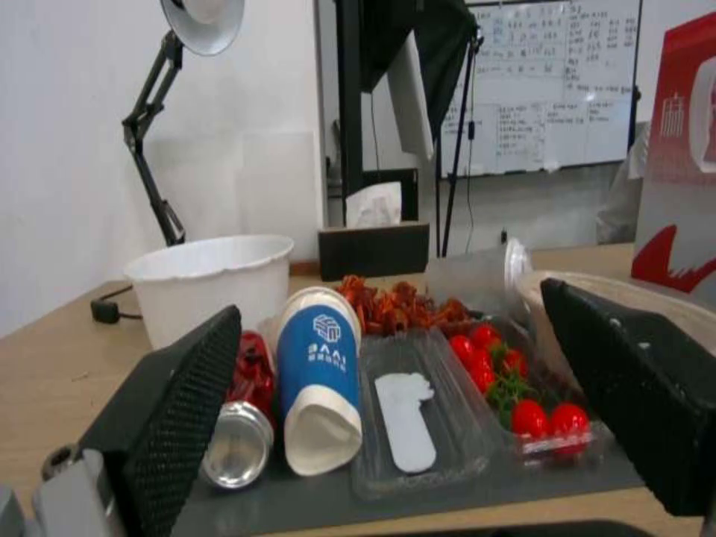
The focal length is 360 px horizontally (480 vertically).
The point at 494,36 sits 2451mm from the camera.
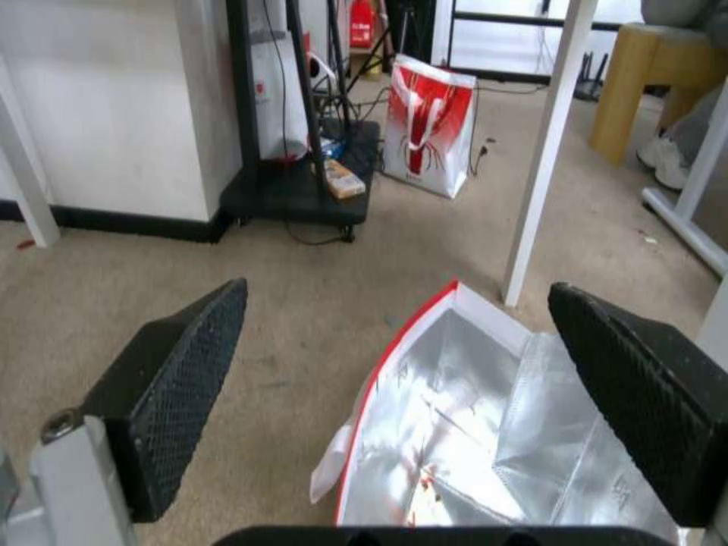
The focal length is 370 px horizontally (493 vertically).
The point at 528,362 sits 382mm from the camera.
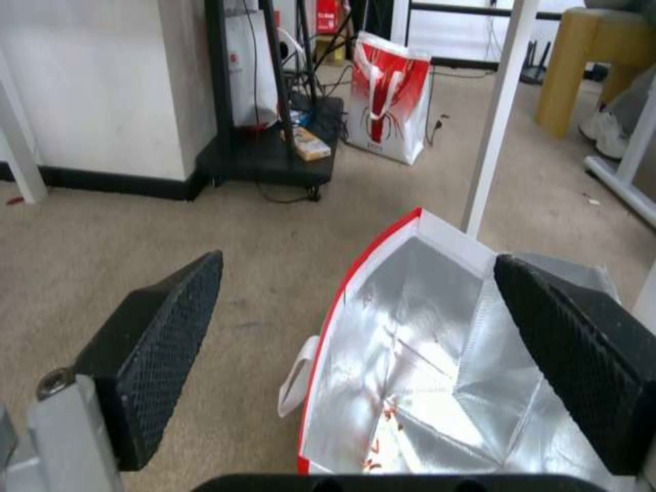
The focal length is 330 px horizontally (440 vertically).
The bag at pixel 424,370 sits 472mm from the camera.
